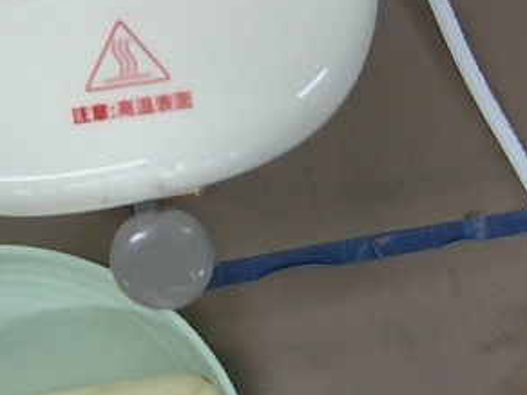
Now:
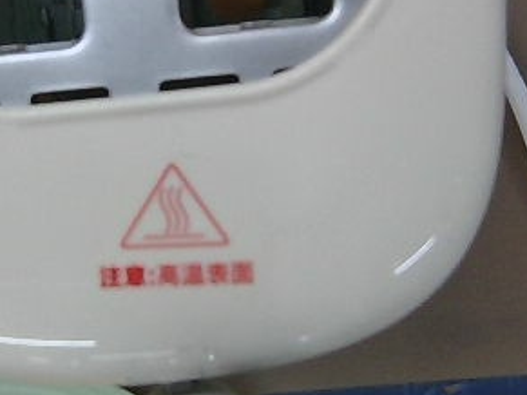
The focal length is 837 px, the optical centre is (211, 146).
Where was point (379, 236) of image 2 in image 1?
[286, 65]
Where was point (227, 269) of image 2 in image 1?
[171, 98]
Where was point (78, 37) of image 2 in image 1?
out of view
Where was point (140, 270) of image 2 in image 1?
[103, 107]
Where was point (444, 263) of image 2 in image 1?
[340, 84]
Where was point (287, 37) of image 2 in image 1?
out of view
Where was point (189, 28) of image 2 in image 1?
out of view
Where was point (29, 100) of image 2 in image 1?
out of view
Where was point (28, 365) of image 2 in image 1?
[20, 195]
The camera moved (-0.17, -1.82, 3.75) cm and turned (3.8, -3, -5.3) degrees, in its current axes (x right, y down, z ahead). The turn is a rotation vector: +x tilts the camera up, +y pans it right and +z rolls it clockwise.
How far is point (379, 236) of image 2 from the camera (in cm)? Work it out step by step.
In image 1: (286, 65)
Lens distortion: small
With the camera's turn undone = (286, 65) rotated by (-3.8, 3, 5.3) degrees = (335, 130)
Disparity in y = 130 - 236 = -106 px
Pixels from centre = 130 - 146 = -16 px
Depth = (focal length * move down - pixels from centre * move ahead) / disparity = (837 * (-1.82) - (-16) * 3.75) / (-106) = (-1523.34 - (-60)) / (-106) = -1463.34 / (-106) = 13.8 cm
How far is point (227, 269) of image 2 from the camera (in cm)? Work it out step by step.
In image 1: (171, 98)
Lens distortion: small
With the camera's turn undone = (171, 98) rotated by (-3.8, 3, 5.3) degrees = (217, 152)
Disparity in y = 152 - 269 = -117 px
Pixels from centre = 152 - 146 = 6 px
Depth = (focal length * move down - pixels from centre * move ahead) / disparity = (837 * (-1.82) - 6 * 3.75) / (-117) = (-1523.34 - 22.5) / (-117) = -1545.84 / (-117) = 13.2 cm
